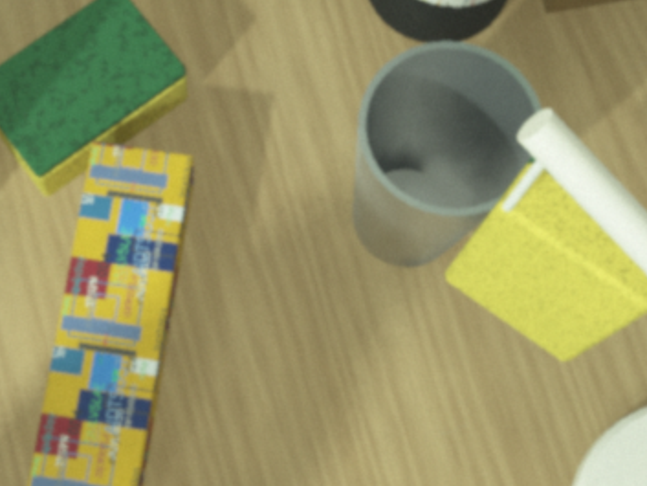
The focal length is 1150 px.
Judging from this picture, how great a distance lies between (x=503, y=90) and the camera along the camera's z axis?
1.616 ft

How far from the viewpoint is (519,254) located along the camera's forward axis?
1.350ft

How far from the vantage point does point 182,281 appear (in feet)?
1.831

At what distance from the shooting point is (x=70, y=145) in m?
0.537

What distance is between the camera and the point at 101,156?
53.2 centimetres
